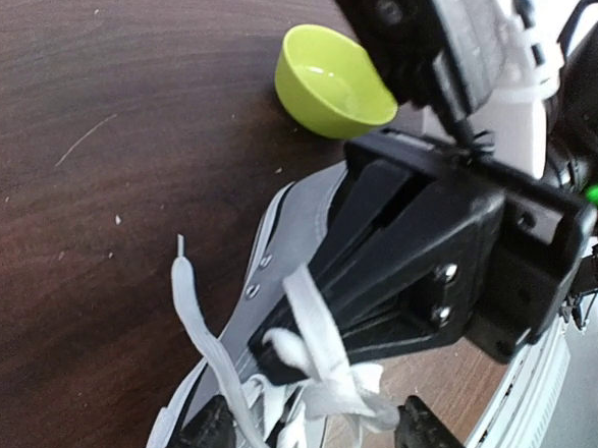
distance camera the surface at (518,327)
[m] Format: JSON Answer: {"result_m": 0.10}
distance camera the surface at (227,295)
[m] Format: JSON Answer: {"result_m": 0.20}
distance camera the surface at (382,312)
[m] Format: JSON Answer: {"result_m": 0.12}
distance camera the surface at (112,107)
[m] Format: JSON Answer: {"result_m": 0.20}
